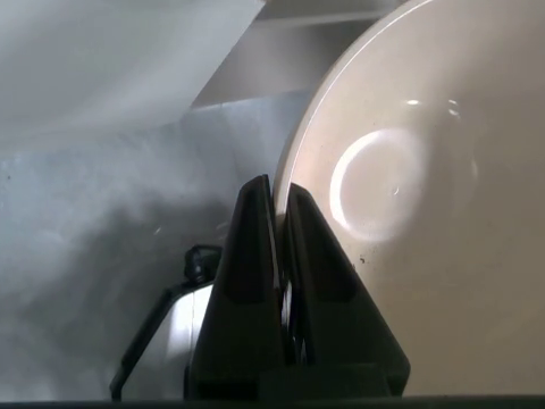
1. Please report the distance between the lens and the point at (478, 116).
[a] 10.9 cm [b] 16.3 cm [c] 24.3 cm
[b] 16.3 cm
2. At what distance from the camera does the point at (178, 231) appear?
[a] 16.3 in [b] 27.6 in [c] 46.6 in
[b] 27.6 in
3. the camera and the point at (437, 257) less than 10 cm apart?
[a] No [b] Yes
[a] No
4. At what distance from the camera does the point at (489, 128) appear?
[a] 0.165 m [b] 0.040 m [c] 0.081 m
[a] 0.165 m
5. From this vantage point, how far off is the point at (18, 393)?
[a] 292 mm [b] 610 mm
[b] 610 mm
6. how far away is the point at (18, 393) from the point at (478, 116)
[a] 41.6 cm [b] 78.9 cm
[b] 78.9 cm
